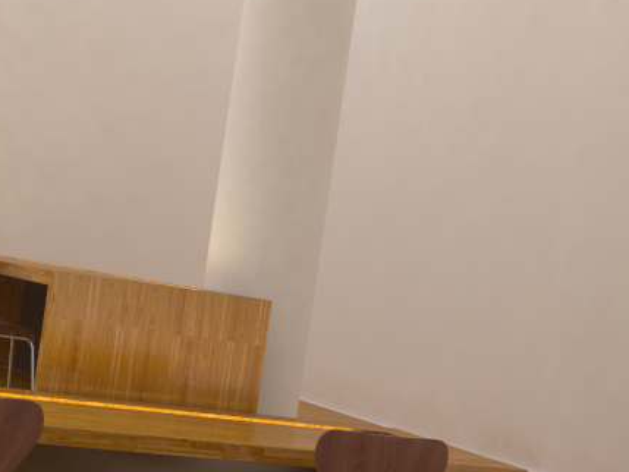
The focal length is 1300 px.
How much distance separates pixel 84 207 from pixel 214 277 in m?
3.10

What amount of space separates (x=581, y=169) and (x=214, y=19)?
121 inches

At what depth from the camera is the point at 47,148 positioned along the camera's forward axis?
768 cm

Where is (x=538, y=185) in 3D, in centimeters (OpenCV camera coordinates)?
(102, -23, 614)

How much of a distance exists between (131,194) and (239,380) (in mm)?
3810

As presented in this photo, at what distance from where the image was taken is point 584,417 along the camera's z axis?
561 cm

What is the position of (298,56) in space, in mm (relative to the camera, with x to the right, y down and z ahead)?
(-63, -661, 4846)

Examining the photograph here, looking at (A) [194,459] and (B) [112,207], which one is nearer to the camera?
(A) [194,459]

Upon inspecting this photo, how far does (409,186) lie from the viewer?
715cm

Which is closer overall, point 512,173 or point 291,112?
point 291,112

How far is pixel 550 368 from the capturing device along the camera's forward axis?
231 inches

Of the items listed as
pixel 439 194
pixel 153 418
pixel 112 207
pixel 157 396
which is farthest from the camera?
pixel 112 207

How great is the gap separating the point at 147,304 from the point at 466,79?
124 inches

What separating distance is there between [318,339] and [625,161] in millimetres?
2687

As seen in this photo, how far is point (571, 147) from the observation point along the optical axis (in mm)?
5975

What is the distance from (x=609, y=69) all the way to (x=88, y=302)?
281 cm

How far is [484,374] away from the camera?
629 centimetres

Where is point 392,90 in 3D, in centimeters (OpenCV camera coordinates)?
(43, -82, 749)

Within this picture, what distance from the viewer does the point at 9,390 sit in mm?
3852

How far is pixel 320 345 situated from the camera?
779cm

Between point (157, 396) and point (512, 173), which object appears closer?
point (157, 396)

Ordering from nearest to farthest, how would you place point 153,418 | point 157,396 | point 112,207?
point 153,418 < point 157,396 < point 112,207

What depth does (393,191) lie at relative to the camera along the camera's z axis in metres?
7.30
